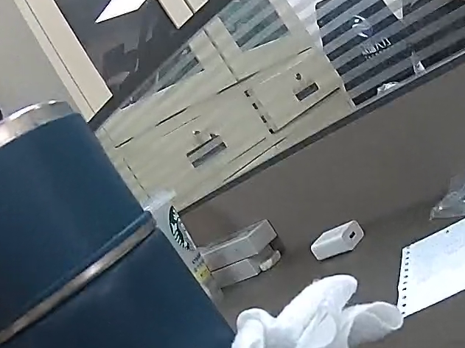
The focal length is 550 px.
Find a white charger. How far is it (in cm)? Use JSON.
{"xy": [346, 236], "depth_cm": 61.0}
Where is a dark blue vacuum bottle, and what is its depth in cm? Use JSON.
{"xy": [93, 309], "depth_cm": 13.0}
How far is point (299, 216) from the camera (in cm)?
73.0
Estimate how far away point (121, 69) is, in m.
1.006
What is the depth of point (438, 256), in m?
0.455
